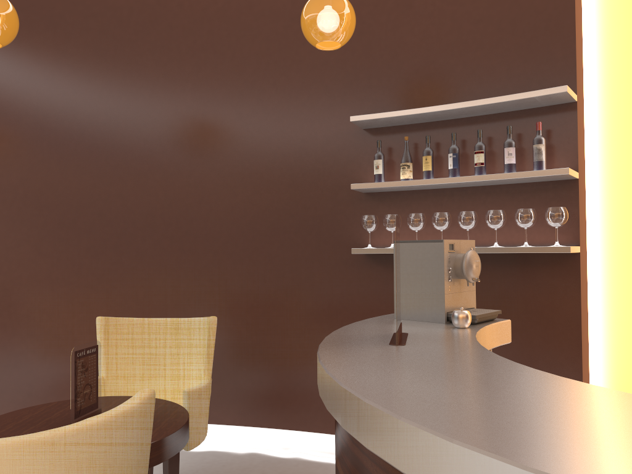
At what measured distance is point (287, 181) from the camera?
400 cm

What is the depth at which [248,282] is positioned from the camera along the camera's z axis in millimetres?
4068

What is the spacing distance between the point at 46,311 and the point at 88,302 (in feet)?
1.14

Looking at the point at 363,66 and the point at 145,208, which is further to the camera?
the point at 145,208

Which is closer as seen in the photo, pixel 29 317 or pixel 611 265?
pixel 611 265

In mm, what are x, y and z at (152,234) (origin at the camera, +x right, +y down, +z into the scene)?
(-1265, -21, 4225)

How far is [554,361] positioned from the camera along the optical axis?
3.20 meters

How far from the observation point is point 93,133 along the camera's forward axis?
4.30 m

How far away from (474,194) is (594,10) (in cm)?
165

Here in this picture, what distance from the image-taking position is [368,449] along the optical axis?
110 cm

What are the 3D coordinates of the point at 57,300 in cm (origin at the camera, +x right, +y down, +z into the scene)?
(-202, 50, 429)

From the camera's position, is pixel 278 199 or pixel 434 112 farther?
pixel 278 199

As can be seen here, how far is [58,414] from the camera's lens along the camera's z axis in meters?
2.44

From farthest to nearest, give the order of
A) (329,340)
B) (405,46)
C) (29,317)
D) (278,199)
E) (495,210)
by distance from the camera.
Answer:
(29,317), (278,199), (405,46), (495,210), (329,340)

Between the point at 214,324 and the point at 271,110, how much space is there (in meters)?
1.70

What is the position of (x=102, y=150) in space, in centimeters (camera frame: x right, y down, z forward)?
(-168, -67, 429)

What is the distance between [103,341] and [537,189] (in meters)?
2.72

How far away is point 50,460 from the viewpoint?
1263mm

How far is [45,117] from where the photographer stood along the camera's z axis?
4327mm

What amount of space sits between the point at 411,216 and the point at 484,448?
2712 mm

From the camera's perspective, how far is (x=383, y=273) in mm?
3739

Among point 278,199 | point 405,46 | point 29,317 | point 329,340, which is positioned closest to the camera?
point 329,340

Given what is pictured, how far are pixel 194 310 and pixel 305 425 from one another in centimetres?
119
